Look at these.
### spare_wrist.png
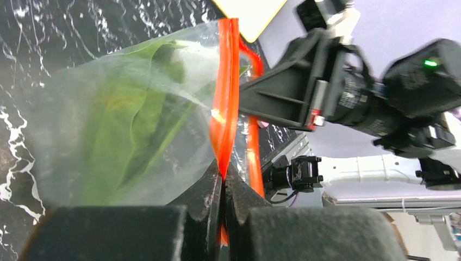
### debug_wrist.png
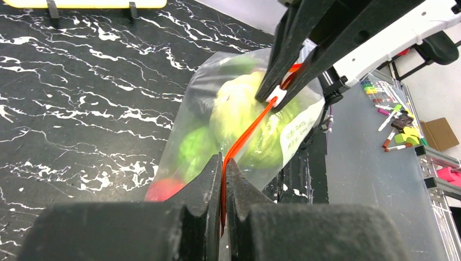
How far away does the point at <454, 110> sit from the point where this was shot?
Somewhere near 199.1 cm.
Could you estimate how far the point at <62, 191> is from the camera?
Somewhere near 33.7 cm.
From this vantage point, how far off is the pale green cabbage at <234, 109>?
That's 19.6 cm.
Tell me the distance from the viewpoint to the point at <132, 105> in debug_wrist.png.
Maybe 43.5 cm.
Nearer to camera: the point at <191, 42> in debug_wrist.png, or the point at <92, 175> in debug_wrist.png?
The point at <92, 175> in debug_wrist.png is closer.
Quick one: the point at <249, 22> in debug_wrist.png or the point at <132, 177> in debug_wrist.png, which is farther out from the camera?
It's the point at <249, 22> in debug_wrist.png.
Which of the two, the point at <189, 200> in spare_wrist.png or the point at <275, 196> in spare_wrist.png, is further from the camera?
The point at <275, 196> in spare_wrist.png, I'd say.
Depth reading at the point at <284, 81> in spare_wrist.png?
I'd say 23.3 cm.
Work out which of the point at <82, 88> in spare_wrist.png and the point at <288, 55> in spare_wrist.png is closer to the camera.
The point at <288, 55> in spare_wrist.png is nearer the lens.
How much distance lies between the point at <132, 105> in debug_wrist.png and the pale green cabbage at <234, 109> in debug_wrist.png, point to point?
It comes to 30.2 cm.
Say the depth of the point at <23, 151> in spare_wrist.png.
29.7 cm.
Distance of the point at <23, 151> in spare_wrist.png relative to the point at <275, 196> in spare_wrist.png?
Somewhere around 55.8 cm.
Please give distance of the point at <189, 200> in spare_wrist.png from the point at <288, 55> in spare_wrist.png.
Just about 22.0 cm.
